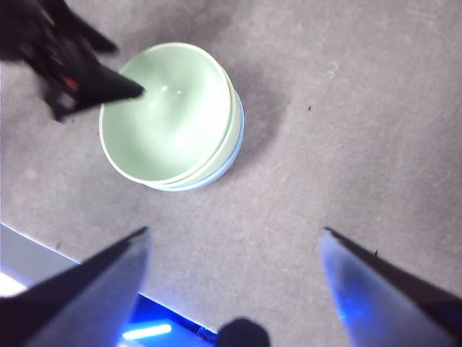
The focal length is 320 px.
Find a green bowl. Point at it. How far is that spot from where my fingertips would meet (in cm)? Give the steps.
Where the fingertips would meet: pixel (236, 235), depth ≈ 13.4 cm
Green bowl: pixel (161, 135), depth ≈ 36.6 cm
Forward = object depth - fingertip depth = 36.6 - 13.4 = 23.2 cm
Right of the fingertips ≈ -8.5 cm
Down from the fingertips ≈ -6.7 cm
Straight-line distance = √(forward² + right² + down²) = √(23.2² + (-8.5)² + (-6.7)²) = 25.6 cm
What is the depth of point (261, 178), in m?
0.35
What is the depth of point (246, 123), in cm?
37.3
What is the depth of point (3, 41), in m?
0.24
